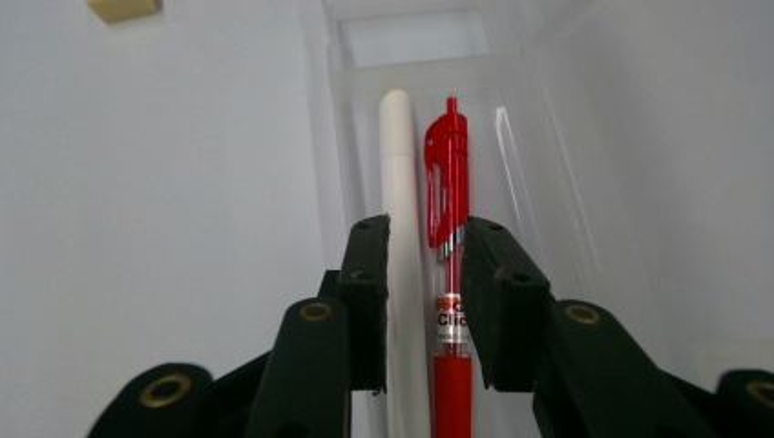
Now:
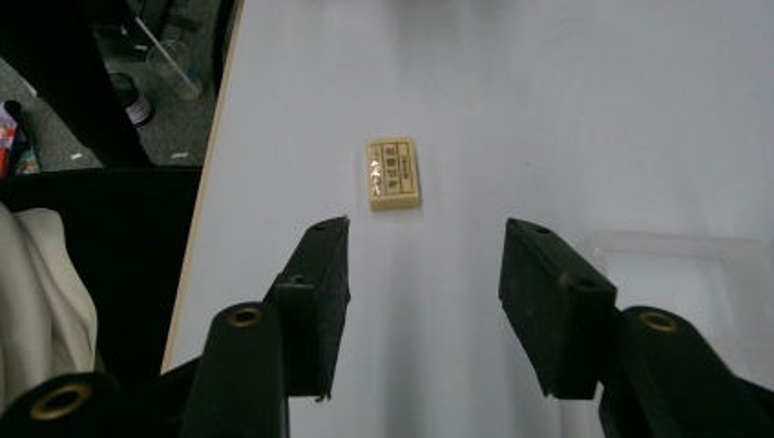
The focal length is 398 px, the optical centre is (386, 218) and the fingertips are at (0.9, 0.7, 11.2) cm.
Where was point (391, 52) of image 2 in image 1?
out of view
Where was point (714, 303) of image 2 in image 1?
[471, 48]
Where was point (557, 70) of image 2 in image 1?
out of view
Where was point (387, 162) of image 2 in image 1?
out of view
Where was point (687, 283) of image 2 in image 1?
[444, 35]
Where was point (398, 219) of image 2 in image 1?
[138, 29]
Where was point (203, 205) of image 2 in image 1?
out of view
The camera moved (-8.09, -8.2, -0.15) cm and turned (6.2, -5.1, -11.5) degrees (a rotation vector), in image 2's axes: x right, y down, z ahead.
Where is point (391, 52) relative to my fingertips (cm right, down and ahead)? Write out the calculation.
Match in image 1: out of view, so can't triangulate
Depth by eye ≈ 23.0 cm
Right of the camera = (x - centre x) * depth / focal length = (391 - 386) * 23.0 / 398 = 0.3 cm
Down from the camera = (y - centre y) * depth / focal length = (52 - 218) * 23.0 / 398 = -9.6 cm
Offset = (right, down, depth) - fingertips = (0.3, -9.6, 23.0) - (0.9, 0.7, 11.2) = (-0.6, -10.3, 11.8) cm
Between the fingers? no
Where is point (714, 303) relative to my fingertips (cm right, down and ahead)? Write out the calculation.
Match in image 1: (471, 48)
Lens distortion: small
With the camera's turn undone = (471, 48) rotated by (-6.2, 5.1, 11.5) degrees = (533, 116)
Shift in y = 116 - 303 = -187 px
Pixels from centre = 116 - 218 = -102 px
Depth = (focal length * move down - pixels from centre * move ahead) / shift = (398 * (-8.2) - (-102) * (-0.15)) / (-187) = (-3263.6 - 15.3) / (-187) = -3278.9 / (-187) = 17.5 cm
Right of the camera ≈ 14.6 cm
Down from the camera ≈ 3.8 cm
Offset = (right, down, depth) - fingertips = (14.6, 3.8, 17.5) - (0.9, 0.7, 11.2) = (13.7, 3.1, 6.3) cm
Between the fingers? no
